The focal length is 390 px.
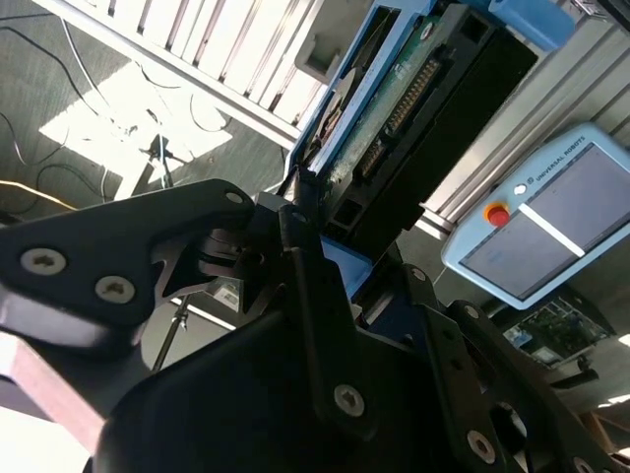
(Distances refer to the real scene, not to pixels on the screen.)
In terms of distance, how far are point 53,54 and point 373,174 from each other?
1.64m

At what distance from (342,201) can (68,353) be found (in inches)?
3.33

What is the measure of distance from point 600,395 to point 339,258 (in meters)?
2.82

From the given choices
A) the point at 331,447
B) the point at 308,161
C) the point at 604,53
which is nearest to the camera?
the point at 331,447

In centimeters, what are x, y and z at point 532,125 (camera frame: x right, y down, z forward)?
(31.9, -15.9, 56.5)

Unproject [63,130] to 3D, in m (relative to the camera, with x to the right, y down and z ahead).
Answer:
(-0.960, -0.400, 1.486)

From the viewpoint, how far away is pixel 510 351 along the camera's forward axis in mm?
107

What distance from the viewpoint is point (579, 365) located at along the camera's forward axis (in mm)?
2045

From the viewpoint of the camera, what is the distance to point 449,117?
0.359ft

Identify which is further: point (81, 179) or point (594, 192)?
point (81, 179)

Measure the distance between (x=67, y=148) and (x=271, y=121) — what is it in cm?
131.7

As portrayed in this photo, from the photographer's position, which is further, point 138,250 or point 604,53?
point 604,53

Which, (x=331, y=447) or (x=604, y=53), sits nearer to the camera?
(x=331, y=447)

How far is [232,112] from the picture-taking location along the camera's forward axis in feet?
1.89

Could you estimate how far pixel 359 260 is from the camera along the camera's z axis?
128mm

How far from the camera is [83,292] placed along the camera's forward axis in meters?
0.07

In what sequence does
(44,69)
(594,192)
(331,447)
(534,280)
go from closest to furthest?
(331,447) < (594,192) < (534,280) < (44,69)

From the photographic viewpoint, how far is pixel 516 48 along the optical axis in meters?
0.10

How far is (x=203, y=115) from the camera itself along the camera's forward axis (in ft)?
4.70

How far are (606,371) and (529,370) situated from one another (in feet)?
8.56

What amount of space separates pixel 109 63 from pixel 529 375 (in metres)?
1.59

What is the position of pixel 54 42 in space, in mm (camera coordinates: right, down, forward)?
(-883, -655, 1318)

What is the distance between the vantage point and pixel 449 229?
0.67 m
